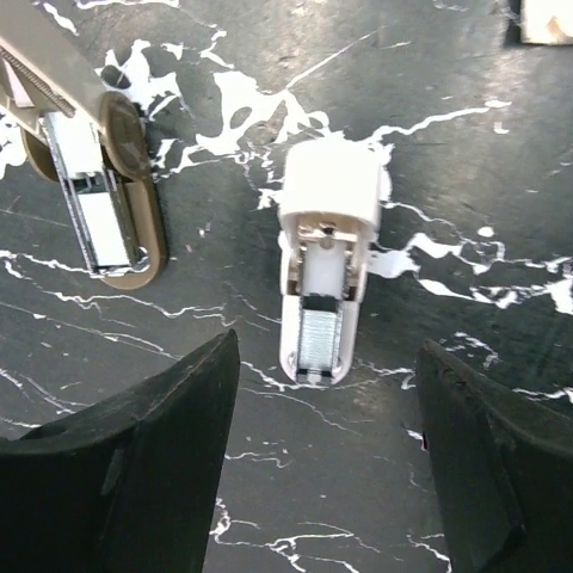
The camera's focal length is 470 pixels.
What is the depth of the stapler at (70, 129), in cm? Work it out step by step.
Real span ≈ 3.3 cm
Opposite edges: (29, 157), (121, 95)
Span in the image = sqrt((121 - 29)^2 + (157 - 95)^2) = 111 px
Depth = focal length * real span / span in the image = 470 * 3.3 / 111 = 14.0 cm
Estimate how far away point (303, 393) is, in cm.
19.3
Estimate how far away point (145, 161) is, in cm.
15.9
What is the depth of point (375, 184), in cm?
10.0
